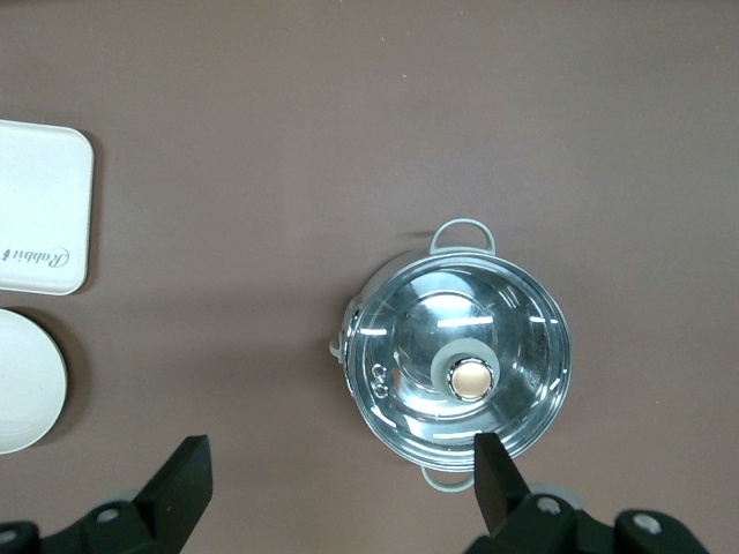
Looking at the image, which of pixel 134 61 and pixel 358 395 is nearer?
pixel 358 395

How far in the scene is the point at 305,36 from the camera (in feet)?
1.89

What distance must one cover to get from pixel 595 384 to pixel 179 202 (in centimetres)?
61.9

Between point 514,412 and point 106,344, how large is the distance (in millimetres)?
539

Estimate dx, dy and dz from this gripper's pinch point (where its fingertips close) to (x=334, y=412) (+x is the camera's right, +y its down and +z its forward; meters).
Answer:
(-0.042, 0.125, 0.452)

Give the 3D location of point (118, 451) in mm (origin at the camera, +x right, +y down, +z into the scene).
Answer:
(-354, 241, 617)

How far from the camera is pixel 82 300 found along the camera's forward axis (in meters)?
0.60

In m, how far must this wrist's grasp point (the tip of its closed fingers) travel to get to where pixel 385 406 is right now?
0.35

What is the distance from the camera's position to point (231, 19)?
0.57 m

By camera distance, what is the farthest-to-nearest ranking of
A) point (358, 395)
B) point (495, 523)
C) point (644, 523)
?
point (358, 395)
point (495, 523)
point (644, 523)

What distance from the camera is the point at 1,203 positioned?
1.908ft

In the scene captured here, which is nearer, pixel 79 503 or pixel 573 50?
pixel 573 50

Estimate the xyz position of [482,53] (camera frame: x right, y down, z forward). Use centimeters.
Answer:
(14.4, -29.5, 58.1)

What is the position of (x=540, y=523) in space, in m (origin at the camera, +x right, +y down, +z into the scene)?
(0.037, 0.054, 0.097)

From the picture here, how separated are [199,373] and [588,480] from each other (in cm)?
56.6

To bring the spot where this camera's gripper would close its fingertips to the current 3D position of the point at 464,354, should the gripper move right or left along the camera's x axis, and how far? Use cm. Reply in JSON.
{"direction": "right", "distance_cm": 10.3}

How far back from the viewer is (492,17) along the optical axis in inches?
22.73

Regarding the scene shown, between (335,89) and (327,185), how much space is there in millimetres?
125

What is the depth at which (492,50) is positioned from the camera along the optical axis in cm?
58.1

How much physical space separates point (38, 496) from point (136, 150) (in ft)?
1.64

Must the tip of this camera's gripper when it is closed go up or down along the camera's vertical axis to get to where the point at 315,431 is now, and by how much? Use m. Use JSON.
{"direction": "down", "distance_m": 0.151}

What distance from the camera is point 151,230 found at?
0.59 meters

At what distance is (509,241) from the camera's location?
0.60 meters

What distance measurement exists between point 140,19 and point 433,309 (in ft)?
1.75

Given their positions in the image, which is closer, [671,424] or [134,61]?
[134,61]

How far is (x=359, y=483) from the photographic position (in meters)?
0.62

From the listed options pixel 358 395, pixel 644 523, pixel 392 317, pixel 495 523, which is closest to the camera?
pixel 644 523
